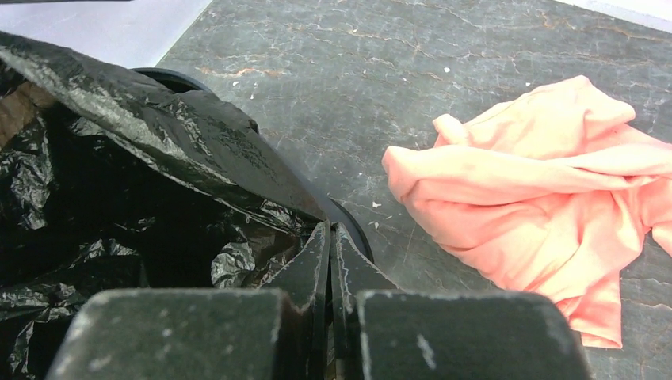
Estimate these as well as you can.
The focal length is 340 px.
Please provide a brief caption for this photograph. Black-lined bin beside a pink cloth
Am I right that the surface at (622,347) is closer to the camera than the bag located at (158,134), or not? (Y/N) N
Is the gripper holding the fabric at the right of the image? No, the fabric is lying on the grey surface, away from the gripper.
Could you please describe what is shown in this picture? Dark gripper jaws are positioned over the edge of a container lined with black plastic, with a crumpled salmon-pink cloth lying on a grey, veined surface to the right.
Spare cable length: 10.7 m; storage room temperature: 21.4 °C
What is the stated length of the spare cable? 10.7 m
